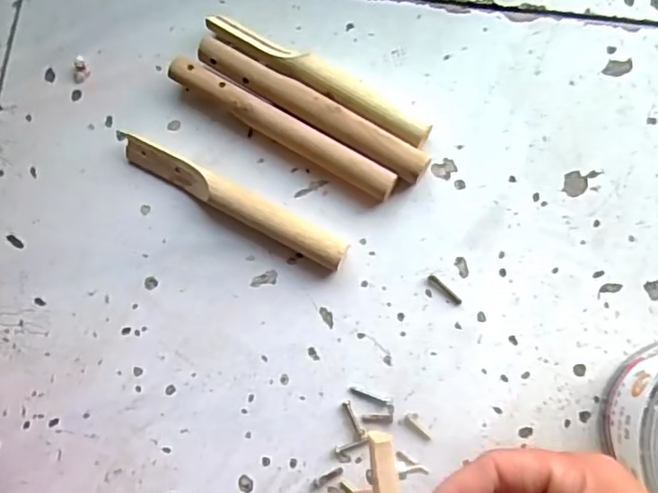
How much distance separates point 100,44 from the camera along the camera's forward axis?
44.0cm

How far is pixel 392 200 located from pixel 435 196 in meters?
0.029

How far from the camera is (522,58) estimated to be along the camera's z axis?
0.400 metres

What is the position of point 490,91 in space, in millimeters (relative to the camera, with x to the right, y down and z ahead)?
(110, -105, 397)

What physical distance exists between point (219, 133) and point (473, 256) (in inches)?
7.79

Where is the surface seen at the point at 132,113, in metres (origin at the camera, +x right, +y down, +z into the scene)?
(-0.145, -0.098, 0.430)

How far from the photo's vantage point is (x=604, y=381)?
0.368m

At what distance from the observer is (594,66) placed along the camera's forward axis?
0.393m

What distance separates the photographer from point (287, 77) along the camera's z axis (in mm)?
401

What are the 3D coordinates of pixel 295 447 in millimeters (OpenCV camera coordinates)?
(-22, 133, 385)

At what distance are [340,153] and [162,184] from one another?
0.430 ft

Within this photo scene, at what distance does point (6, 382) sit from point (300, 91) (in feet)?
0.951

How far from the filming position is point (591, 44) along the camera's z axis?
396 millimetres

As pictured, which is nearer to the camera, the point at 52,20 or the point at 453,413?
the point at 453,413

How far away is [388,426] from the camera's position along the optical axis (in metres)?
0.377

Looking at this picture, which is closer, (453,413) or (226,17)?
(453,413)

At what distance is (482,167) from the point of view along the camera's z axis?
0.394m

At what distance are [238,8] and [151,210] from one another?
15.9cm

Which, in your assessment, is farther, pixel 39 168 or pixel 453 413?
pixel 39 168

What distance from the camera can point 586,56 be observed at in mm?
395

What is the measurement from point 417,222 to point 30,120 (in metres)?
0.298
